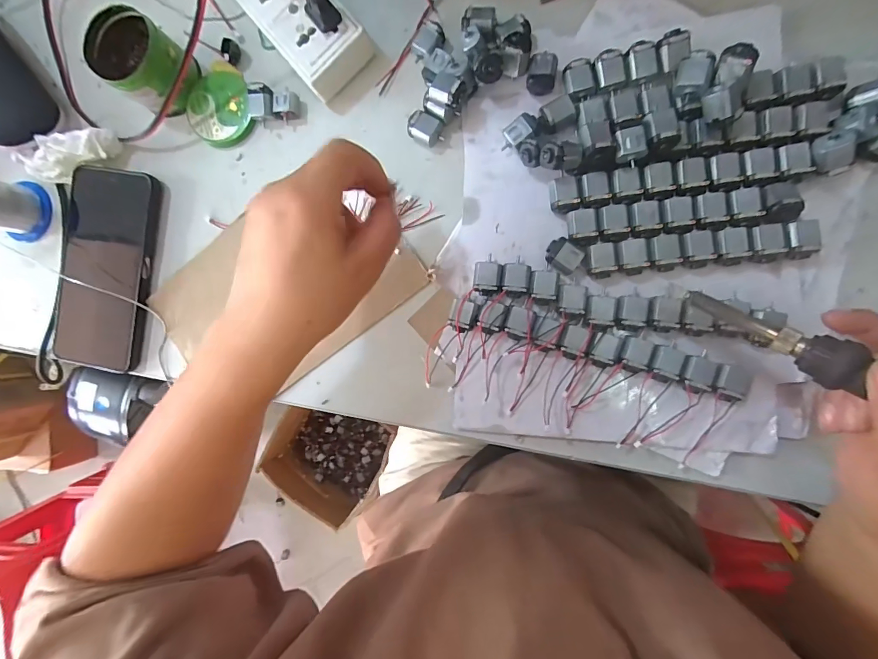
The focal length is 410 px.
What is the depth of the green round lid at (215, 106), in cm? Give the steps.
Edges: (219, 67), (219, 148)
Real size: about 6.5 cm
Apparent size = 148 - 67 = 81 px
Distance from the camera = focal length * real size / apparent size = 410 * 6.5 / 81 = 32.9 cm
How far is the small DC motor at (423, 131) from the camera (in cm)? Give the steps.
Edges: (408, 119), (441, 136)
Real size: about 2.7 cm
Apparent size = sqrt((441 - 408)^2 + (136 - 119)^2) = 37 px
Distance from the camera = focal length * real size / apparent size = 410 * 2.7 / 37 = 29.9 cm
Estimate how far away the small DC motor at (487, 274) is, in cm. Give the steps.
Edges: (488, 258), (488, 293)
Real size: about 2.5 cm
Apparent size = 293 - 258 = 35 px
Distance from the camera = focal length * real size / apparent size = 410 * 2.5 / 35 = 29.3 cm
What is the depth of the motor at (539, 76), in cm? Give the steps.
Edges: (546, 50), (538, 96)
Real size: about 3.2 cm
Apparent size = sqrt((546 - 538)^2 + (96 - 50)^2) = 47 px
Distance from the camera = focal length * real size / apparent size = 410 * 3.2 / 47 = 27.9 cm
